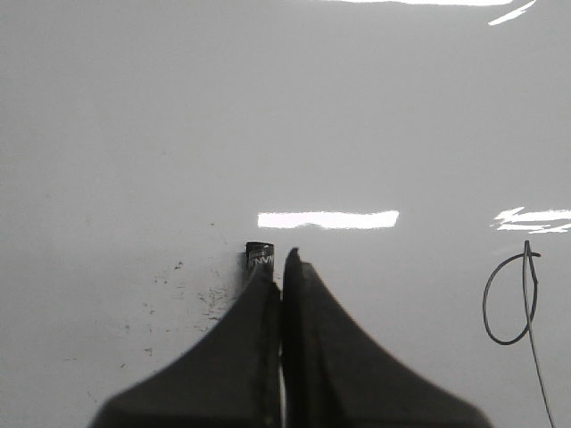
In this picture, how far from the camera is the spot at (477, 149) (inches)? Around 15.2 in.
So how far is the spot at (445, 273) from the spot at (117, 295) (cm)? Around 26.8 cm, point to point.
